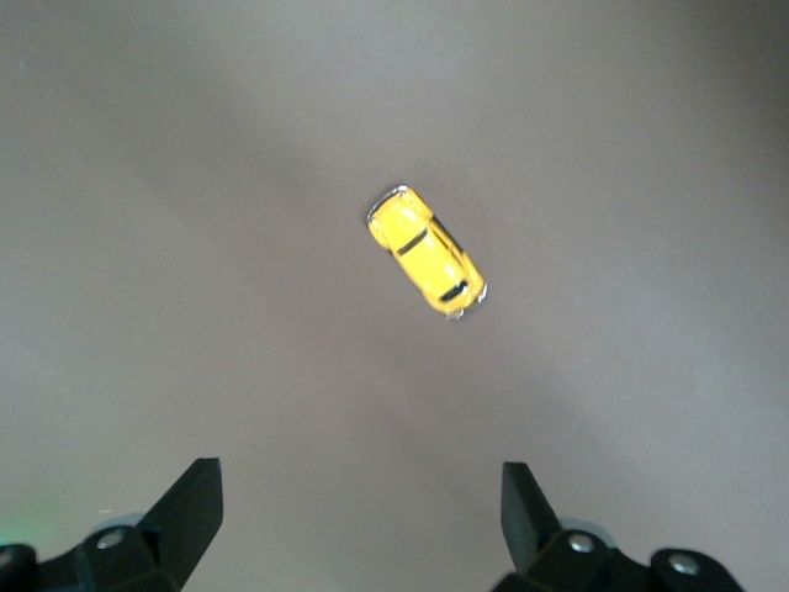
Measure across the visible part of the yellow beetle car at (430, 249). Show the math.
Physical span ~ 4.6 cm
Endpoints: (404, 272), (449, 234)
Apparent span = sqrt((449 - 404)**2 + (272 - 234)**2) = 59 px
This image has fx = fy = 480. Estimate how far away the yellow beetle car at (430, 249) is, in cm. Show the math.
Depth = focal length * physical span / apparent span = 480 * 4.6 / 59 = 37.4 cm
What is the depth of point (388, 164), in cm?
37.8
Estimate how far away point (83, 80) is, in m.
0.386
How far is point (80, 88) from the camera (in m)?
0.388
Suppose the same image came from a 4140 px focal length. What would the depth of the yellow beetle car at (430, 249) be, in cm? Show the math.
Depth = focal length * physical span / apparent span = 4140 * 4.6 / 59 = 322.8 cm
